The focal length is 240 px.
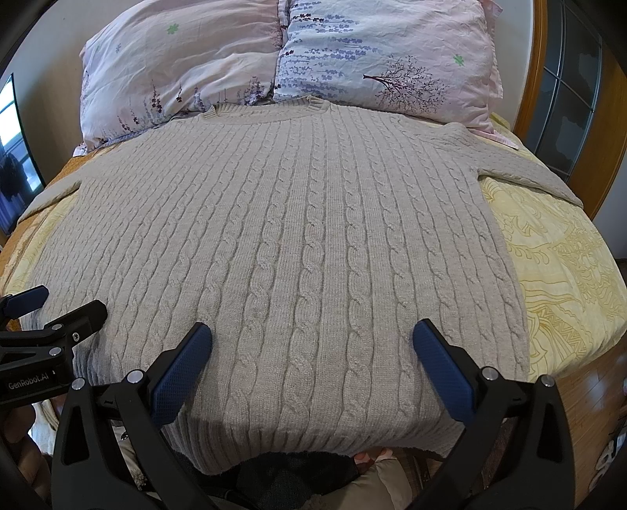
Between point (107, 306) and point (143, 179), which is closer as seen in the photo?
point (107, 306)

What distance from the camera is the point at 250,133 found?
0.275 meters

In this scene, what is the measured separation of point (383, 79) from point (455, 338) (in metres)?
0.390

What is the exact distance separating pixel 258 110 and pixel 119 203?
0.278 meters

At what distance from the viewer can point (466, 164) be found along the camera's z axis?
22.1cm

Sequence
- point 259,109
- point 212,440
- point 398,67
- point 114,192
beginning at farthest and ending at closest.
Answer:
point 259,109, point 398,67, point 114,192, point 212,440

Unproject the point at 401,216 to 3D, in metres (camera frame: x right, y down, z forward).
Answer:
(0.063, -0.028, 0.161)

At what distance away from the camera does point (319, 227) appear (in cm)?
15.3

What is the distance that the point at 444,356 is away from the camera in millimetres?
76

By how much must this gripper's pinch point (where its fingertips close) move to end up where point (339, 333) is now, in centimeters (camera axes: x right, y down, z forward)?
(1.1, -0.1, -2.2)

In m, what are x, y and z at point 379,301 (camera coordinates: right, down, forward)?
(0.034, 0.023, 0.118)

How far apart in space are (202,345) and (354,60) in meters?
0.426

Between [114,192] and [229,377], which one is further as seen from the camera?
[114,192]

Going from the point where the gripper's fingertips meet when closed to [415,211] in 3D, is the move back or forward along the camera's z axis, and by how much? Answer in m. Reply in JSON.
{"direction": "forward", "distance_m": 0.036}

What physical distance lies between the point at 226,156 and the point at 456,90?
39.0cm

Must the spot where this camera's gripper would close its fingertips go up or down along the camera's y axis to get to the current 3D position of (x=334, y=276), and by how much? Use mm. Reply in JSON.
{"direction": "up", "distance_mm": 26}

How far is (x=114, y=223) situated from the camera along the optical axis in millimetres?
164

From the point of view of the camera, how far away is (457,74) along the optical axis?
27.2 centimetres

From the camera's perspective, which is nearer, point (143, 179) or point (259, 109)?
point (143, 179)

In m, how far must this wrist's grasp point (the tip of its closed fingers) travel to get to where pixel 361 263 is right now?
0.042

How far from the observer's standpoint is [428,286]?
123 mm

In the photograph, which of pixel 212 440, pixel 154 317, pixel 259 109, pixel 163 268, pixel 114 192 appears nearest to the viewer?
pixel 212 440

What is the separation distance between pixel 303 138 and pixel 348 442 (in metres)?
0.279

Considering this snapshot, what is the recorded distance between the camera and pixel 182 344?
0.273 feet

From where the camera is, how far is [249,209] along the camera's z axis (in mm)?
166

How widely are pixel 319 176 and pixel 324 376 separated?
15.4 cm

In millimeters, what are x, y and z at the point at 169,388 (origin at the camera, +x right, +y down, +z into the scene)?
(-49, 46, 63)
